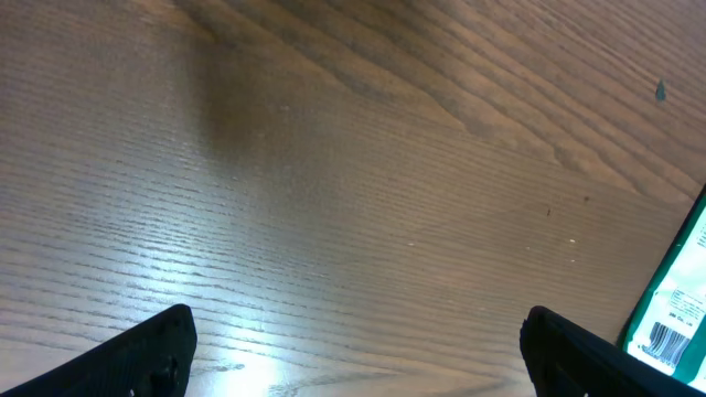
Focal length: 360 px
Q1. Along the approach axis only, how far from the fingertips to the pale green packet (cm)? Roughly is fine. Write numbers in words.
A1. sixteen centimetres

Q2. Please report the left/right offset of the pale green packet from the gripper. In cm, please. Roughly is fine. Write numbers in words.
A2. right twenty-eight centimetres

